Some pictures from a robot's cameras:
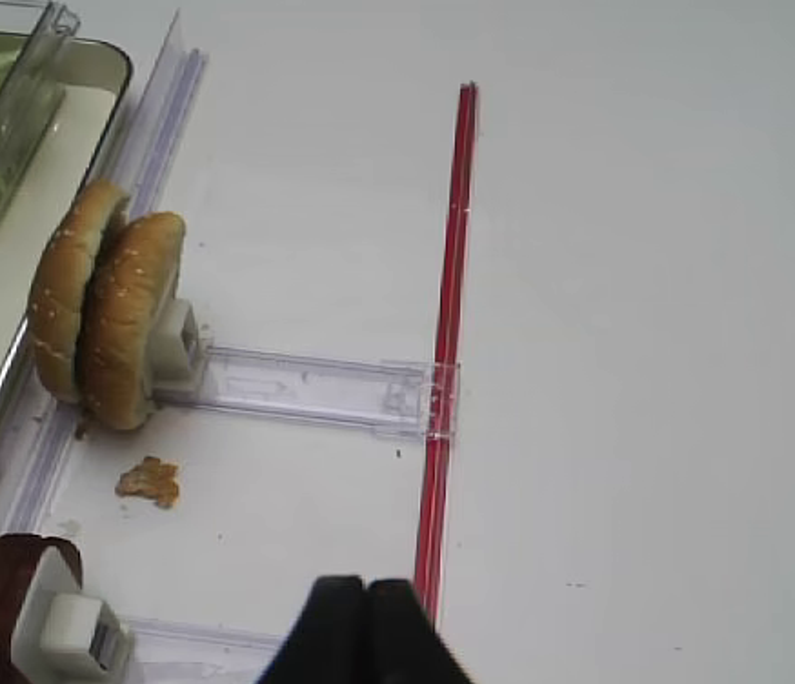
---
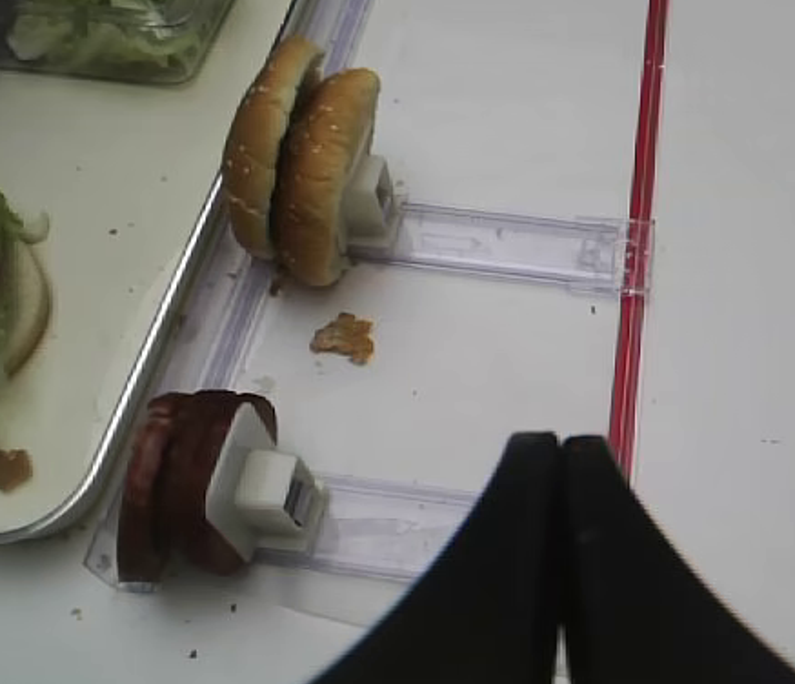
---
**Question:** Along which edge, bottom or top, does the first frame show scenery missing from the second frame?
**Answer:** top

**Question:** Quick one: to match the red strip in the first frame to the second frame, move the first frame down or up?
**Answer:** up

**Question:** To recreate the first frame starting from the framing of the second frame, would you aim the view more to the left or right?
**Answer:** right

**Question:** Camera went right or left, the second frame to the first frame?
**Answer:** right

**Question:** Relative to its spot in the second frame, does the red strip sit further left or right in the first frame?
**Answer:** left

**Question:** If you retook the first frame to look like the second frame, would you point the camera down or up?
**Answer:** down

